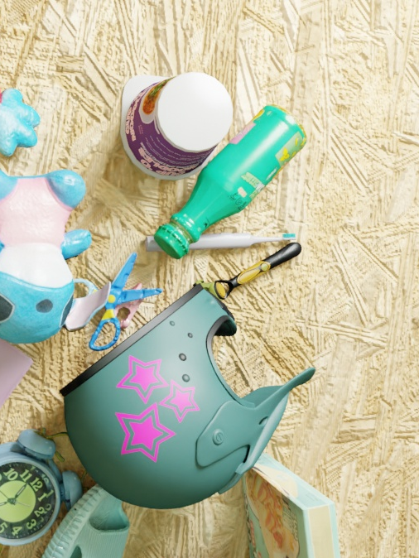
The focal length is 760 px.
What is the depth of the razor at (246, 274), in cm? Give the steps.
Edge pixels: (204, 289), (301, 245)
Real size across the view ≈ 13.0 cm
Size in pixels = √((301 - 204)² + (289 - 245)²) = 107 px
Depth = focal length × real size / size in pixels = 760 × 13.0 / 107 = 92.3 cm
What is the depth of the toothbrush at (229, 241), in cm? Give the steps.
Edge pixels: (144, 244), (296, 238)
Real size across the view ≈ 18.4 cm
Size in pixels = √((296 - 144)² + (244 - 238)²) = 152 px
Depth = focal length × real size / size in pixels = 760 × 18.4 / 152 = 92.0 cm
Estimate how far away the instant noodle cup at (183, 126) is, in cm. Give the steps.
Edge pixels: (120, 124), (231, 124)
Real size across the view ≈ 12.5 cm
Size in pixels = 231 - 120 = 111 px
Depth = focal length × real size / size in pixels = 760 × 12.5 / 111 = 85.6 cm
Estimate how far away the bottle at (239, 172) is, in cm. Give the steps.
Edge pixels: (291, 118), (163, 251)
Real size across the view ≈ 21.6 cm
Size in pixels = √((291 - 163)² + (251 - 118)²) = 185 px
Depth = focal length × real size / size in pixels = 760 × 21.6 / 185 = 88.7 cm
